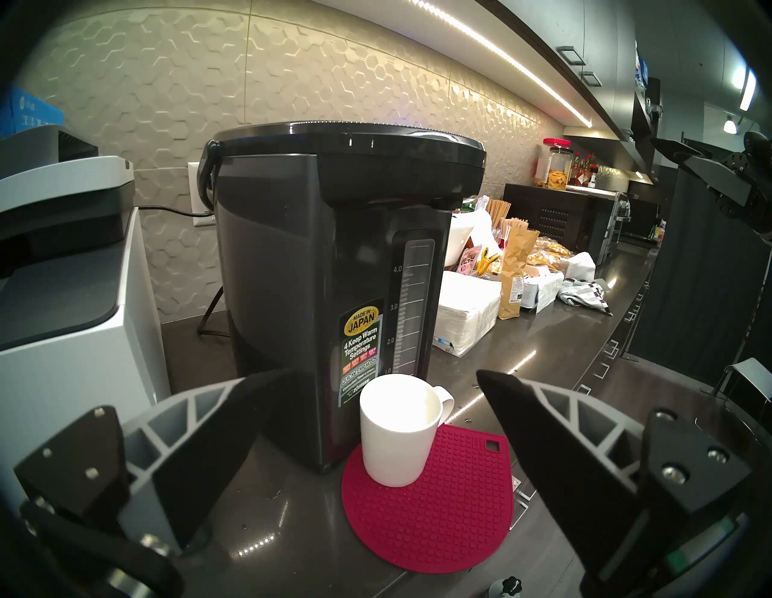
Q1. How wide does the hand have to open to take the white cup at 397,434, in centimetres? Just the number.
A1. 7.0

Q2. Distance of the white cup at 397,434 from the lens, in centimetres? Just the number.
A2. 24.8

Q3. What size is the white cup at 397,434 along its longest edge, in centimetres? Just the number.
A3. 11.4

